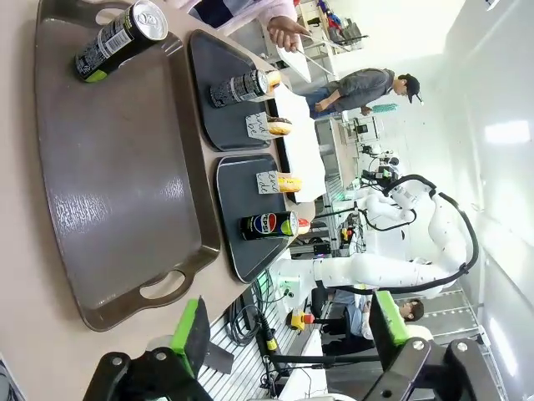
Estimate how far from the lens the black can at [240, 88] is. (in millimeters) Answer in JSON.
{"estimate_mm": 542}
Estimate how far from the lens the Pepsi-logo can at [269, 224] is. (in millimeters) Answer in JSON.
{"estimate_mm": 611}
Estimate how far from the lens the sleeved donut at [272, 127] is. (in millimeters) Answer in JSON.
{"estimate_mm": 730}
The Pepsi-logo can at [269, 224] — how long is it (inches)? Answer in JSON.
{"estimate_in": 5}
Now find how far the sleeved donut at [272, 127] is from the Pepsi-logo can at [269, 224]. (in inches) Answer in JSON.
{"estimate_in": 10}
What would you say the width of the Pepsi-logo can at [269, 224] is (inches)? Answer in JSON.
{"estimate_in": 2}
